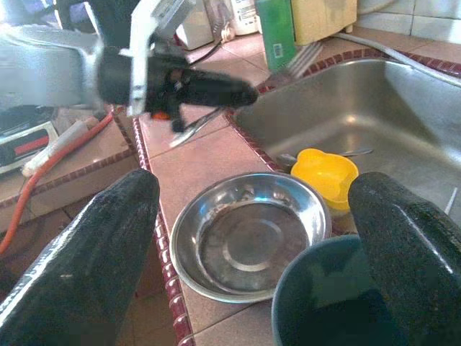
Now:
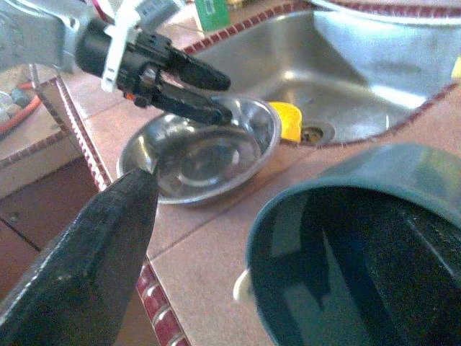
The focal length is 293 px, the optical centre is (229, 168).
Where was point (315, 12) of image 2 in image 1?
[386, 62]
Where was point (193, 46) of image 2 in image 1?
[258, 89]
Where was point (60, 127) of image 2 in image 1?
[128, 145]
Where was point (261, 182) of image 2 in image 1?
hidden
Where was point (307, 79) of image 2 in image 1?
[371, 126]
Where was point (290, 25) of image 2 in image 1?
[359, 71]
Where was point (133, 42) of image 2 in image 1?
moved
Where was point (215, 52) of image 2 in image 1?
[278, 94]
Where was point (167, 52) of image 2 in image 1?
moved
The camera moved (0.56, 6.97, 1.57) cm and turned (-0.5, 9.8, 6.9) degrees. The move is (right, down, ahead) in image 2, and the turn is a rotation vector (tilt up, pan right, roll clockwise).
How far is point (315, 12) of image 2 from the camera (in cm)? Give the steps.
Same point in image 1: (386, 62)
Lens distortion: small
Without the rotation = (386, 62) rotated by (0.5, -9.8, -6.9) degrees = (314, 52)
Parallax in y = 52 − 12 = 40 px
Pixels from centre = 52 − 168 = -116 px
Depth = (focal length × move down − pixels from centre × move ahead) ÷ parallax = (293 × 6.97 − (-116) × 1.57) ÷ 40 = (2042.21 − (-182.12)) ÷ 40 = 2224.33 ÷ 40 = 55.6 cm
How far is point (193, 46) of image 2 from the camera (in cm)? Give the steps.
Same point in image 1: (258, 89)
Lens distortion: small
Without the rotation = (258, 89) rotated by (0.5, -9.8, -6.9) degrees = (198, 86)
Parallax in y = 86 − 46 = 40 px
Pixels from centre = 86 − 168 = -82 px
Depth = (focal length × move down − pixels from centre × move ahead) ÷ parallax = (293 × 6.97 − (-82) × 1.57) ÷ 40 = (2042.21 − (-128.74)) ÷ 40 = 2170.95 ÷ 40 = 54.3 cm
